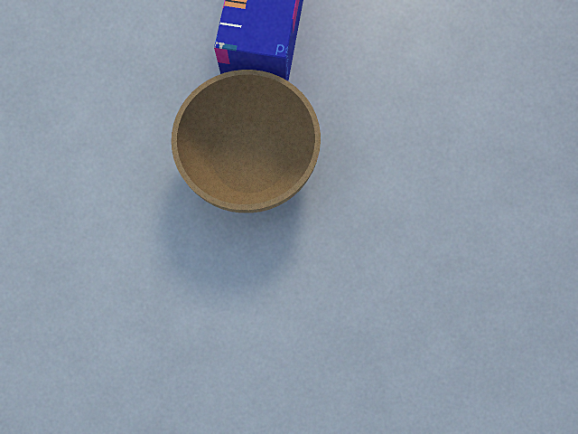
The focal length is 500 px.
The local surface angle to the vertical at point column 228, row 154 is 90 degrees.
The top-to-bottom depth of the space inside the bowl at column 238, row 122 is 4.3 cm.
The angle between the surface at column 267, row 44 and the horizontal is 0 degrees.
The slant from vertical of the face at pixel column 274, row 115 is 43 degrees.
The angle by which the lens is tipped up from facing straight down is 13 degrees.
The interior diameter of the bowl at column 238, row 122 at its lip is 10.6 cm.
